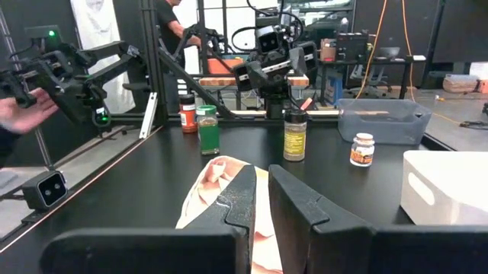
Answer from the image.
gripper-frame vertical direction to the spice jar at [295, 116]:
Down.
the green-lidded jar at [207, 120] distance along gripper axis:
427 mm.
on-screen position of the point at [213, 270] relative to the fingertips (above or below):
Below.
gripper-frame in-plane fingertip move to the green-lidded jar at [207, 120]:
89 mm left, 108 mm down.
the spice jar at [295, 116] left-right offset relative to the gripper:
95 mm right.
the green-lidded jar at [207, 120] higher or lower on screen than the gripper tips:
Higher.
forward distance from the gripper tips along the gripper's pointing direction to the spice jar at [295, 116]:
388 mm.
